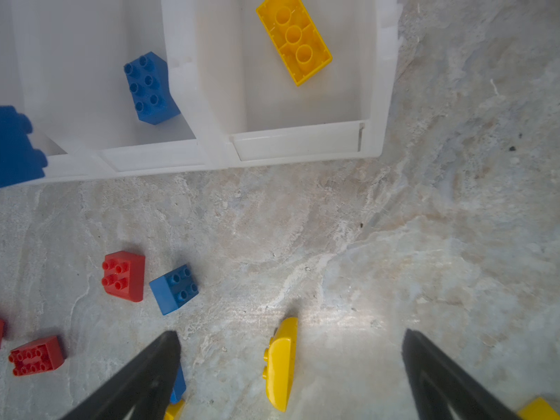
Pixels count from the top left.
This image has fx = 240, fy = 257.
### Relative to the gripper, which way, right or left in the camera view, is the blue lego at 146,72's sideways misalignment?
left

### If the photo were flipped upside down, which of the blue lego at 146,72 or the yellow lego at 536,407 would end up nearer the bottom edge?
the blue lego

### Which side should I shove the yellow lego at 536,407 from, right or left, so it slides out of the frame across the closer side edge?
left

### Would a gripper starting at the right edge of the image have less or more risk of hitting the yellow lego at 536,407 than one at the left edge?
more

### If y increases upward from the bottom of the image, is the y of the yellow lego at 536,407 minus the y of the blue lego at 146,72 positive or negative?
negative

